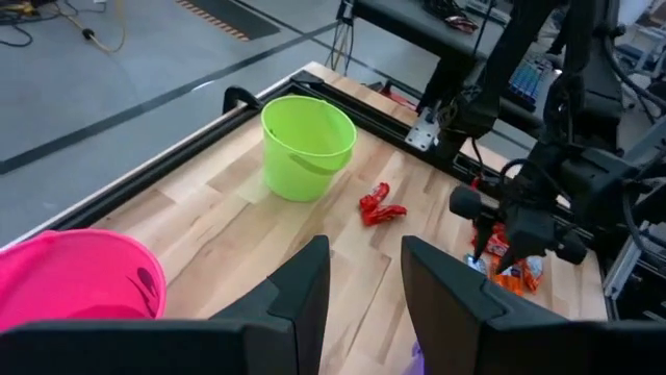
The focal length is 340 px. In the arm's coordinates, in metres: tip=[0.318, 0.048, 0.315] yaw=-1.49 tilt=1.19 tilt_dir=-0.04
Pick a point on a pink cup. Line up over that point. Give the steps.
Pink cup: pixel (81, 274)
Going straight down, the gripper lands: below the picture
Error right in the picture ≈ -0.191 m
Error up in the picture ≈ 0.115 m
Picture right, in the arm's axes = (cos(yaw), sin(yaw)) = (cos(-1.49), sin(-1.49)) = (0.081, -0.997)
Picture up, in the arm's axes = (-sin(yaw), cos(yaw)) = (0.997, 0.081)
Move = error right · picture right + error up · picture up = -0.191 · (0.081, -0.997) + 0.115 · (0.997, 0.081) = (0.099, 0.200) m
Goal = tip + move = (0.318, 0.048) + (0.099, 0.200) = (0.417, 0.248) m
Length of the move = √(0.099² + 0.200²) = 0.223 m
Lined up to begin with (within 0.02 m)? 0.223 ≥ 0.02, so no
